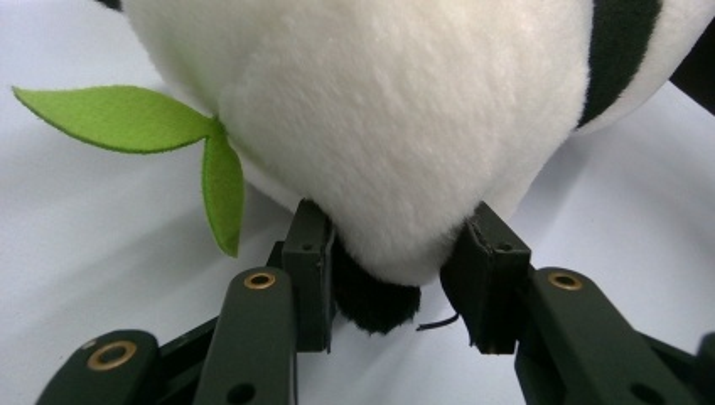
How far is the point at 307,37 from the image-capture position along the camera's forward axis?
0.250 ft

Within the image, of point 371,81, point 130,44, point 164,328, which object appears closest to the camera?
point 371,81

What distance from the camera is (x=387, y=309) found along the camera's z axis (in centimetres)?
10.0

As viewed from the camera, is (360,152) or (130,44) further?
(130,44)

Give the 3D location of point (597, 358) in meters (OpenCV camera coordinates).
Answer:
(0.033, 0.022, 0.051)

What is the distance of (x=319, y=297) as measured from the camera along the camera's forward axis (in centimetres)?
7.5

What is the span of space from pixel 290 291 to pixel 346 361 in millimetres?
62

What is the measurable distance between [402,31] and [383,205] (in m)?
0.038

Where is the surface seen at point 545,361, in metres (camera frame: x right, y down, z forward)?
(0.034, 0.029, 0.065)

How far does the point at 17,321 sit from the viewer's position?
0.091 metres

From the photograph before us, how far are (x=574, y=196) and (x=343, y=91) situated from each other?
0.190m

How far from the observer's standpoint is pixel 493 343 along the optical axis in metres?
0.078

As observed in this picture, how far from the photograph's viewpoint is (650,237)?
224mm

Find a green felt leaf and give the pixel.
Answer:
(118, 118)

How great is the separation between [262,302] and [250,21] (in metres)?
0.059

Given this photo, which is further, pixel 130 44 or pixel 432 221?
pixel 130 44

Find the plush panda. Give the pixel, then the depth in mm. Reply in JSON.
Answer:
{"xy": [388, 127], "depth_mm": 79}

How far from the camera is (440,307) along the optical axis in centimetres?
14.1

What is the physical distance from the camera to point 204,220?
11.7cm
